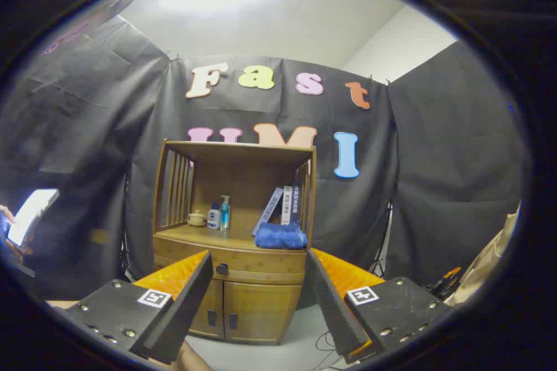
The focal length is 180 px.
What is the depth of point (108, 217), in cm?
69.4
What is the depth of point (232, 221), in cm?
92.8
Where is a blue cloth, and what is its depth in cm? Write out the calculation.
Position in the image: (277, 236)
Edges: (255, 235), (305, 235)
Span in the image = 305 - 255 = 50 px
Actual span ≈ 16.4 cm
Depth = focal length * actual span / span in the image = 180 * 16.4 / 50 = 59.0 cm
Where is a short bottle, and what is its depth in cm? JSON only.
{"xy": [213, 215], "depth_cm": 83.8}
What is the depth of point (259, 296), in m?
0.525
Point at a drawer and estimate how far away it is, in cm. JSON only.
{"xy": [270, 268], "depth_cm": 53.4}
